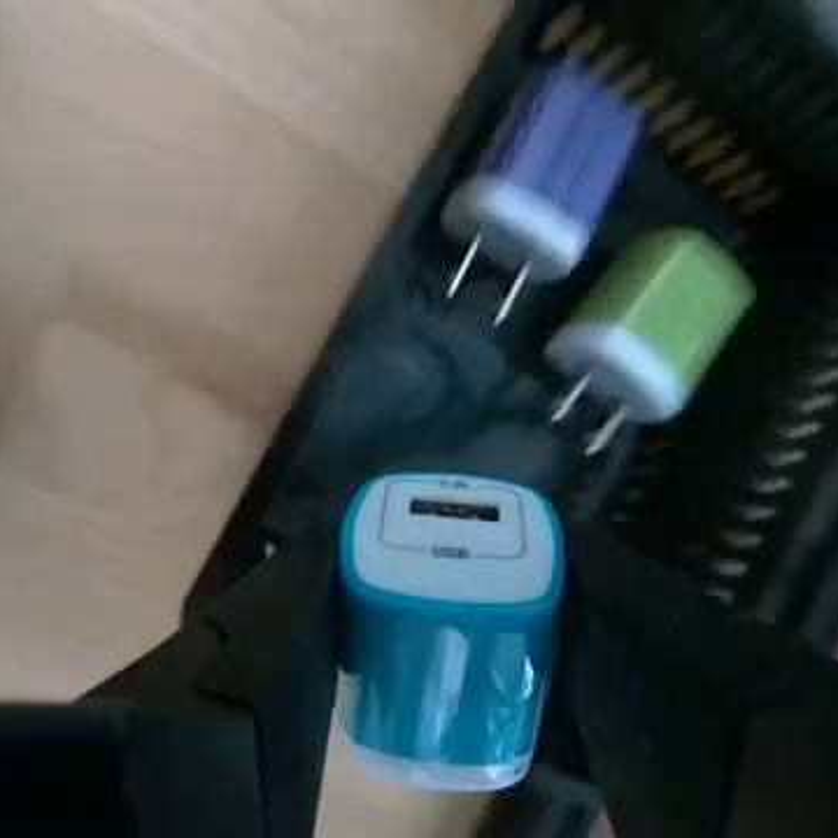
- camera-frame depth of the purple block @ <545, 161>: 6 inches.
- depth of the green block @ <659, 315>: 7 inches.
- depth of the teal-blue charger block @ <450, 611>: 3 inches.
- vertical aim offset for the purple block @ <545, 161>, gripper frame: Up by 2 inches.
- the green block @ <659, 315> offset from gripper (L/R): Right by 2 inches.
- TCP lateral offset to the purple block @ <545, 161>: Right by 1 inch.
